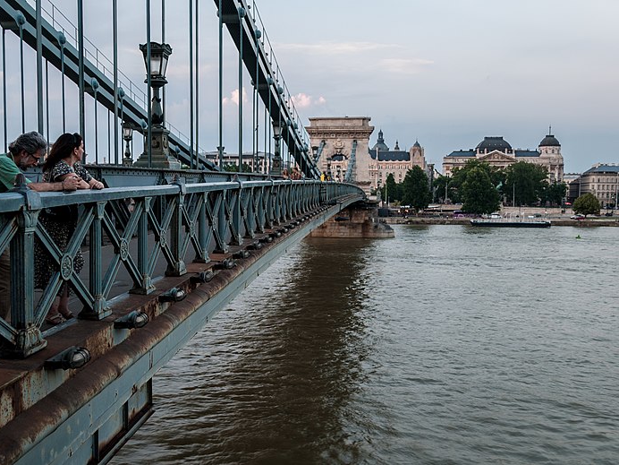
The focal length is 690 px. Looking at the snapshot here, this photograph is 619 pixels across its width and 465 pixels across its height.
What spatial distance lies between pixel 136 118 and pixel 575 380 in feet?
50.0

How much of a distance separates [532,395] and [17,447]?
9841 millimetres

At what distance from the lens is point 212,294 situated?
5964 millimetres

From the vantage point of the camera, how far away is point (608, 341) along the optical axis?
1525 centimetres

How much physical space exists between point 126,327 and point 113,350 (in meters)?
0.16

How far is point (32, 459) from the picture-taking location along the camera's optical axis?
271 cm

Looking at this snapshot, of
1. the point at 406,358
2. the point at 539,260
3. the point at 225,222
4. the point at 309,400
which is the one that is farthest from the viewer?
the point at 539,260

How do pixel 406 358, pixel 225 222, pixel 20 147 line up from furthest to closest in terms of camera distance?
pixel 406 358 → pixel 225 222 → pixel 20 147

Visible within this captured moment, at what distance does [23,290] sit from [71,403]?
1.80 ft

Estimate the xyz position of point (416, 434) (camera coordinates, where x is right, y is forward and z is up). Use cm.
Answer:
(144, 932, -271)

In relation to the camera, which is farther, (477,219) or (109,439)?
(477,219)

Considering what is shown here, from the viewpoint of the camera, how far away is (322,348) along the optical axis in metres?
14.0

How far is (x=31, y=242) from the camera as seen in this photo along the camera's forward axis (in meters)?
3.00

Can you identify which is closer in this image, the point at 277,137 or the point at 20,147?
the point at 20,147

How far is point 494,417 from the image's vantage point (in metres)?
10.0

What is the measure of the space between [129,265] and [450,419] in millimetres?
6707

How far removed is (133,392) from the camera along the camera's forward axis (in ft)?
13.3

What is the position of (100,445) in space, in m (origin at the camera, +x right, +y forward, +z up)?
(-1.18, 3.85, -1.20)

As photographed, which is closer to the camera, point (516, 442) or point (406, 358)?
point (516, 442)

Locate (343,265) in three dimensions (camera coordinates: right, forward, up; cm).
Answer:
(151, 3105, -149)

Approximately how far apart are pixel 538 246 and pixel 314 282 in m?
23.8

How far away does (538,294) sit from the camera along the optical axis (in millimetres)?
22571

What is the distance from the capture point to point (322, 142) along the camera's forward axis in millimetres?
66747
